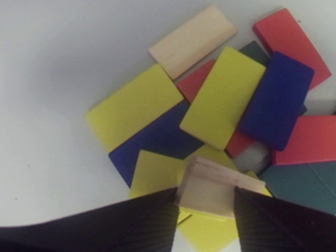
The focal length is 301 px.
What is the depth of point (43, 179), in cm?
12.6
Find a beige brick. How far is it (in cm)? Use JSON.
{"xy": [213, 186], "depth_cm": 12.7}
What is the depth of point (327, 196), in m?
0.131
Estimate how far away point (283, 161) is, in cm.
12.6
